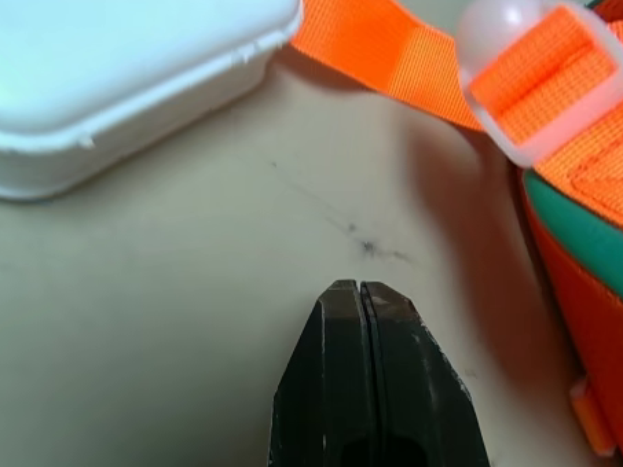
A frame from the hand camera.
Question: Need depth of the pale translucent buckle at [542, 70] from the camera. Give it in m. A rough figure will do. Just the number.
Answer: 0.12

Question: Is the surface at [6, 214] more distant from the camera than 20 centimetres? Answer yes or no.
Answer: No.

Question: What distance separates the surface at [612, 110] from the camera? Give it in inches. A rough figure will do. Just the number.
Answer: 5

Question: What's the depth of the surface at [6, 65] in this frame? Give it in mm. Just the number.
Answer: 92

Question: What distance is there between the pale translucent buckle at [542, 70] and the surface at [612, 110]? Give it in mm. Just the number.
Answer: 17

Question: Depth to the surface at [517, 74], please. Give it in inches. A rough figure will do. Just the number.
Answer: 5

